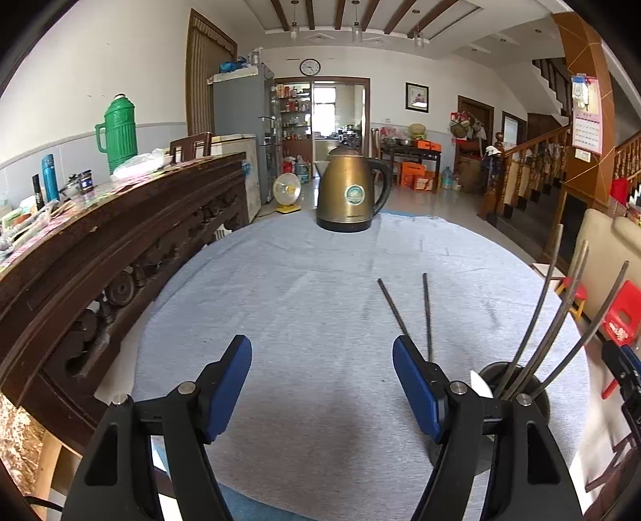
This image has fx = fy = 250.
Q1. Tell me how far into the scene point (228, 122) sits, measured from the camera.
(A) 450 centimeters
(B) 237 centimeters
(C) 125 centimeters
A1. (B) 237 centimeters

Q2. Pick the farther one: point (311, 464) or point (329, 135).
(A) point (329, 135)
(B) point (311, 464)
A2. (A) point (329, 135)

Q3. What's the depth to point (361, 484)?
(A) 7 centimeters
(B) 16 centimeters
A3. (B) 16 centimeters

